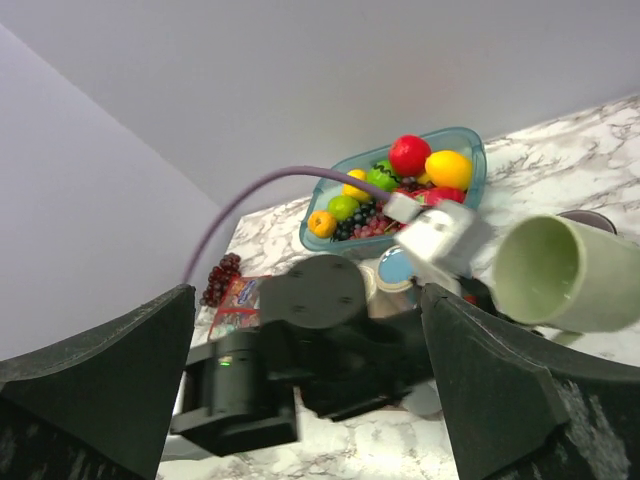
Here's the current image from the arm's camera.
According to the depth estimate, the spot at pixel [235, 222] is 1.211 meters from the camera.
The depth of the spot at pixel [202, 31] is 0.741 meters.
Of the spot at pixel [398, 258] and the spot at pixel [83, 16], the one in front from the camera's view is the spot at pixel [398, 258].
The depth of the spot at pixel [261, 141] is 0.937 meters.
